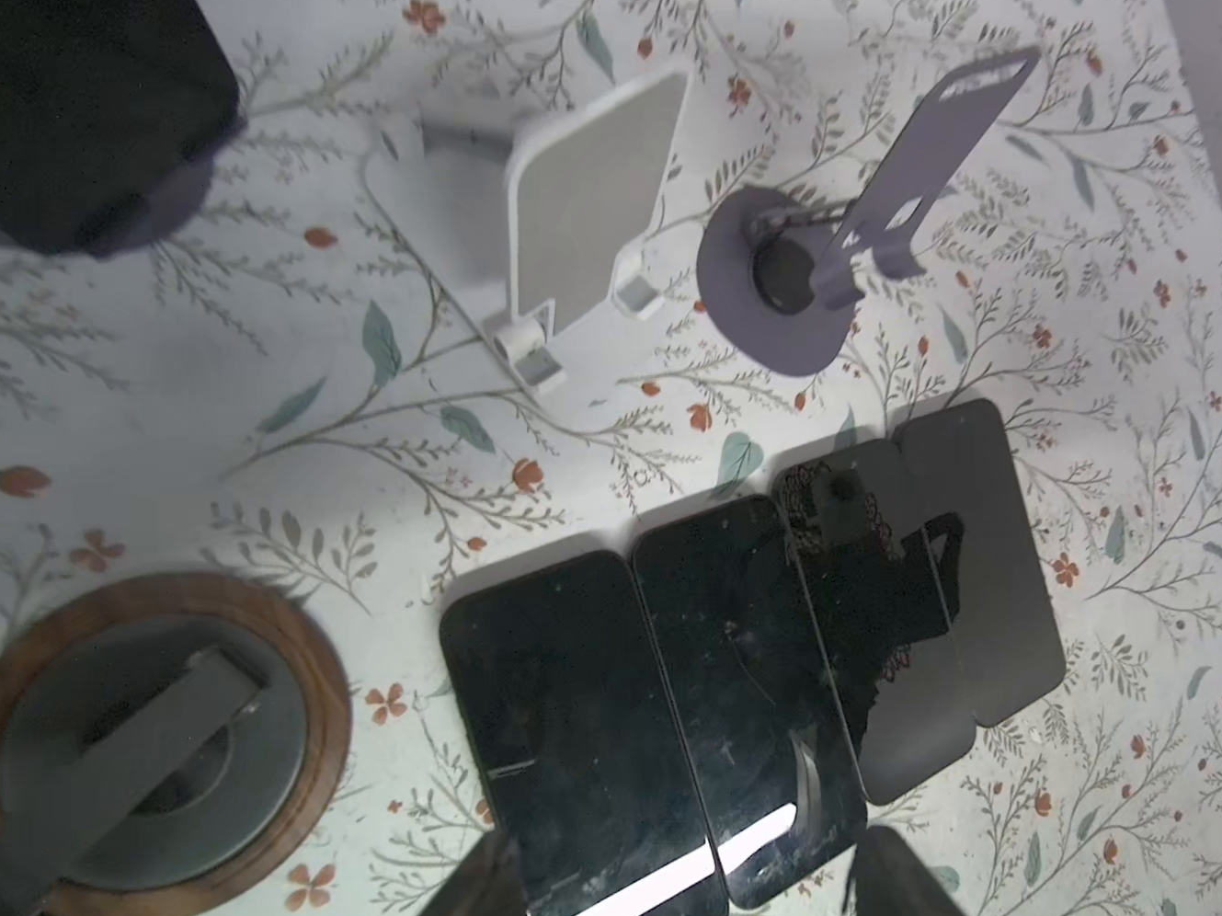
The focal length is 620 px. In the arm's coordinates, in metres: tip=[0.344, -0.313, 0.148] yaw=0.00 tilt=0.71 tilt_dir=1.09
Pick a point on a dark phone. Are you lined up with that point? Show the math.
Dark phone: at (548, 647)
Going straight down, the gripper lands at: (545, 722)
Gap right in the image ~ 0.001 m
Gap up in the image ~ 0.025 m
Image right, in the arm's axes = (cos(yaw), sin(yaw)) = (cos(0.00), sin(0.00)) = (1.000, 0.000)
Image up, in the arm's axes = (-sin(yaw), cos(yaw)) = (0.000, 1.000)
Move = gap right * image right + gap up * image up = 0.001 * (1.000, 0.000) + 0.025 * (0.000, 1.000) = (0.001, 0.025) m
New position = tip + move = (0.344, -0.313) + (0.001, 0.025) = (0.345, -0.288) m
Distance to move = sqrt(0.001**2 + 0.025**2) = 0.025 m
Lined up (within 0.02 m)? 0.025 >= 0.02, so no
